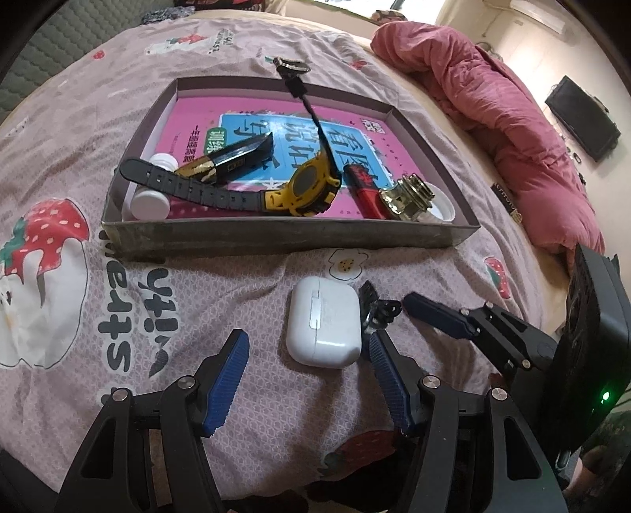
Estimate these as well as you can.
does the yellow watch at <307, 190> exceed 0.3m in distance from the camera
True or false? False.
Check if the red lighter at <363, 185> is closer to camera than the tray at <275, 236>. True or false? False.
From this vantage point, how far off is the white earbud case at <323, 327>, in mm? 132mm.
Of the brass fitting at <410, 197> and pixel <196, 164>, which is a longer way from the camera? The brass fitting at <410, 197>.
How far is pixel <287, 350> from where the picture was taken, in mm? 131mm.
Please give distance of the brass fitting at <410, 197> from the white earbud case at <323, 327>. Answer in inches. 4.6in.
